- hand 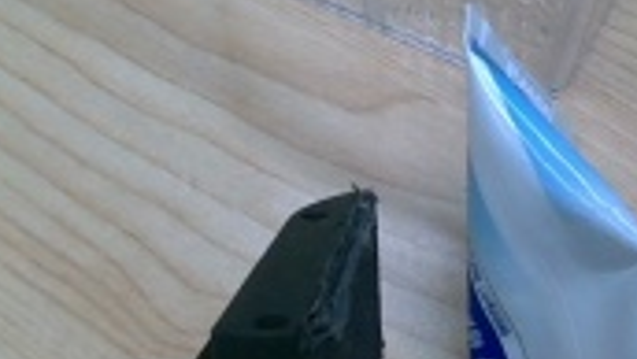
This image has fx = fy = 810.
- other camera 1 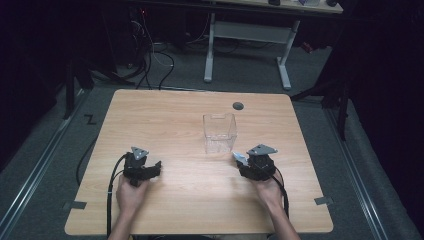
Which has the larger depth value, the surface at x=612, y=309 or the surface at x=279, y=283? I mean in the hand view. The surface at x=612, y=309 sits farther back.
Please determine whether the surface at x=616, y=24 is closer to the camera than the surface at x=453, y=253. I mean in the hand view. No.
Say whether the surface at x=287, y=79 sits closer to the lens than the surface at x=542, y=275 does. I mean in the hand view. No.
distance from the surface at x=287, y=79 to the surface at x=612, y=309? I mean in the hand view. They're about 10.3 centimetres apart.
